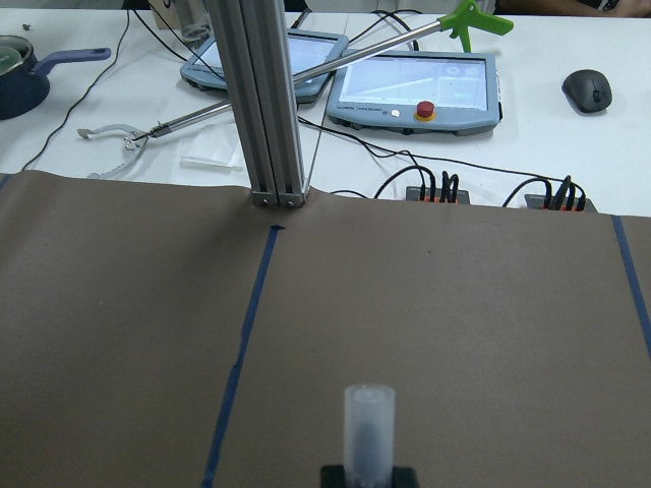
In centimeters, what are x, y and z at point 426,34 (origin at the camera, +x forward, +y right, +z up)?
(90.4, 19.2, 40.1)

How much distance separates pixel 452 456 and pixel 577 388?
136 mm

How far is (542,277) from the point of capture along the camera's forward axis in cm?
51.0

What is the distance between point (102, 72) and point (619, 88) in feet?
3.40

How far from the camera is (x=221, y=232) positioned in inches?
22.59

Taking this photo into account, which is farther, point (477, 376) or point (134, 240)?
point (134, 240)

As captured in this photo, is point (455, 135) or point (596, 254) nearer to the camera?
point (596, 254)

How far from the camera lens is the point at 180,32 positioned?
1064 mm

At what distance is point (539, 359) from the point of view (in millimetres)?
453

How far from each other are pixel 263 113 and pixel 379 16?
73.7 cm

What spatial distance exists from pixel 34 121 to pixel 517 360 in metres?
0.95

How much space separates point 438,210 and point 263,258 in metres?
0.22

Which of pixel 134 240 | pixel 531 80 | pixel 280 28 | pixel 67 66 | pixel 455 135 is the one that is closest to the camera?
pixel 280 28

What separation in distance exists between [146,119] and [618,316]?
32.51 inches

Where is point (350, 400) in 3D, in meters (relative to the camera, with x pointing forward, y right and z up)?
(0.138, 0.007, -0.046)

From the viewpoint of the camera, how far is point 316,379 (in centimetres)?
45.2

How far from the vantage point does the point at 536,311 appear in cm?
48.5

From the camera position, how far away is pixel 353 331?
0.48 meters

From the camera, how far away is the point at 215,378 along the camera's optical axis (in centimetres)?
45.8

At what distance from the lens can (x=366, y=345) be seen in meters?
0.47

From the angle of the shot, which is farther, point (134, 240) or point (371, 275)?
point (134, 240)

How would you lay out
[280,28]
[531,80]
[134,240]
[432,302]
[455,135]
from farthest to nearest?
[531,80] > [455,135] > [134,240] > [432,302] > [280,28]

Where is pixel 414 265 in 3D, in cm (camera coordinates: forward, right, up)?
(52.8, 9.8, -2.6)
